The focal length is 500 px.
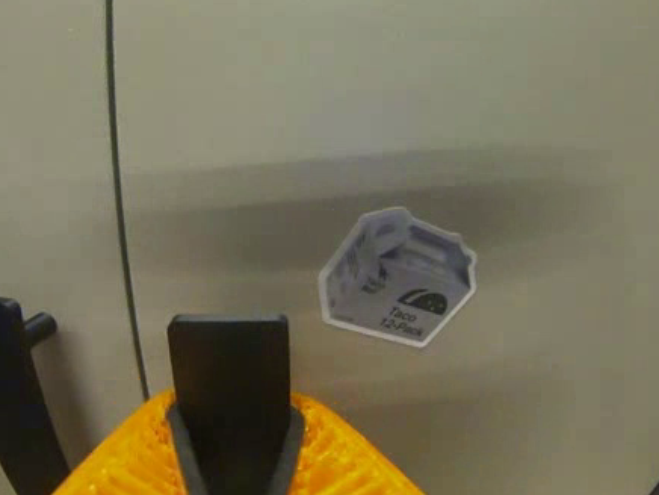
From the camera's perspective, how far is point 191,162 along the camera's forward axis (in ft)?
0.451

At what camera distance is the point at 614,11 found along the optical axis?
12.9cm

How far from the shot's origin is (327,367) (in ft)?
0.513

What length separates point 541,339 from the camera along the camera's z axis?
0.515 ft

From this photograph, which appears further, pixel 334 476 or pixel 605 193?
pixel 605 193

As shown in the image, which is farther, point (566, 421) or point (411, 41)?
point (566, 421)

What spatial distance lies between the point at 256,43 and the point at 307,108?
2.7 centimetres

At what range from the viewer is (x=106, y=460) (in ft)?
0.315

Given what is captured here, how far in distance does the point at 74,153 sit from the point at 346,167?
8.6 cm

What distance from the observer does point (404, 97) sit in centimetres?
13.5

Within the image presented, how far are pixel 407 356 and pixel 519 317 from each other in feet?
0.132

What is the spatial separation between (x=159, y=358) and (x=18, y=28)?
0.452 feet

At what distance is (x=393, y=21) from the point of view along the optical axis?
129 mm

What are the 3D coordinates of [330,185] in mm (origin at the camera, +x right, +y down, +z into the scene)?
(0, -20, 141)

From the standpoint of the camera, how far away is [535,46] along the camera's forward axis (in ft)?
0.432

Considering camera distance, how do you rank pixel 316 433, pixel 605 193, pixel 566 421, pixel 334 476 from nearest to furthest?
pixel 334 476
pixel 316 433
pixel 605 193
pixel 566 421

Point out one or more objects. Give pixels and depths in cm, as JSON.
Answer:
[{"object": "shoe cabinet", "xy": [417, 85], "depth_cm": 13.4}]

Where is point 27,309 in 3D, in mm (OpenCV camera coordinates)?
(-105, 29, 147)
